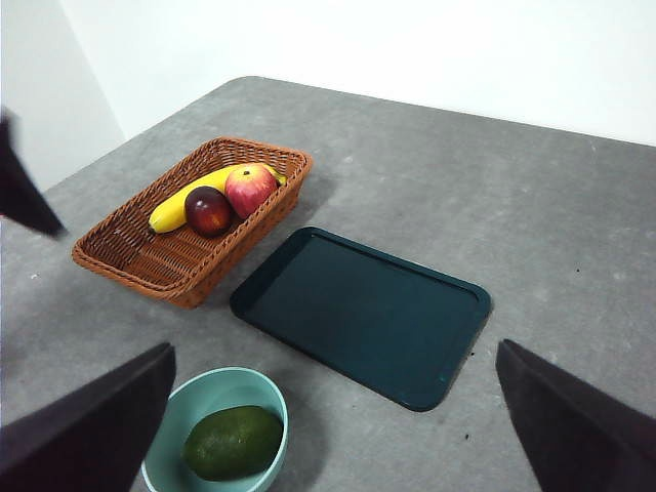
(1) Would pulling the dark maroon round fruit located at (208, 209) to the left bring it closer to the centre of the photo?
Solution: No
(2) Which way should the brown wicker basket located at (134, 261) slide to get farther from the centre of the photo, left or right?
Solution: Left
(3) To tow the dark maroon round fruit located at (208, 209) further from the centre of the photo, which side of it should the rope be tied to, left or right?
Solution: Left
